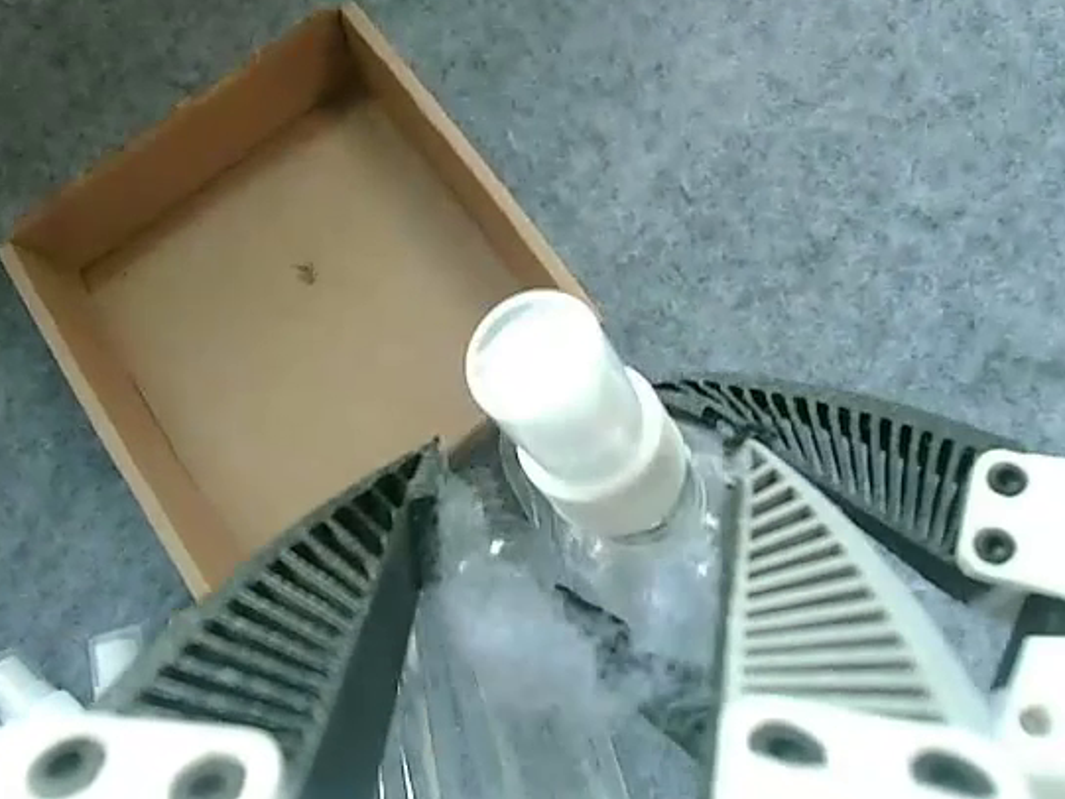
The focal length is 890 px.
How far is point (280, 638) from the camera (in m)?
0.094
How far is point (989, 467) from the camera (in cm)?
13.5
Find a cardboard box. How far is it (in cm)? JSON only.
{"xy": [266, 294], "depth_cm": 33.8}
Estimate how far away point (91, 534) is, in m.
0.323
